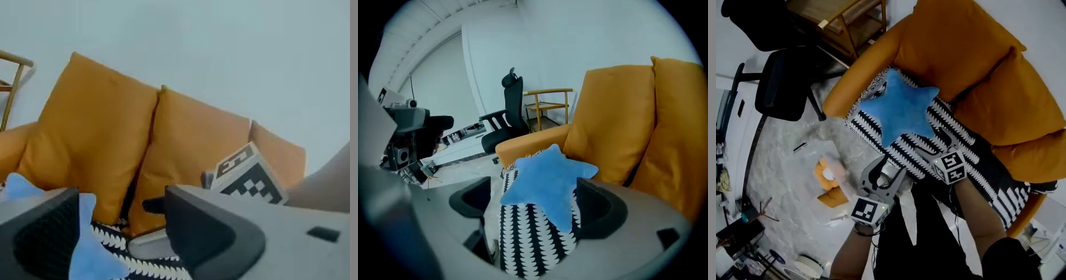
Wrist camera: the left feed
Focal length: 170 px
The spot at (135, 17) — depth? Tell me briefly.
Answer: 0.545 meters, roughly.
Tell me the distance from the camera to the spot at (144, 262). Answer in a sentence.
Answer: It's about 0.456 meters away.
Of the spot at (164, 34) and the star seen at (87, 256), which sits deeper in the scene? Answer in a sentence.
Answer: That would be the spot at (164, 34).
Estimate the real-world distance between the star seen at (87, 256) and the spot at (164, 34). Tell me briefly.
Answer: Somewhere around 0.714 meters.
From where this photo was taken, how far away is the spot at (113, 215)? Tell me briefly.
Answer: Depth: 0.511 meters.
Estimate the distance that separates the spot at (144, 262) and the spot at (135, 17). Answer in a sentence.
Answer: They're about 0.820 meters apart.
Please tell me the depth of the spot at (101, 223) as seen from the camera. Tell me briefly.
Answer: Close to 0.495 meters.
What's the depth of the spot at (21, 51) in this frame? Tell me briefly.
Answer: About 0.467 meters.
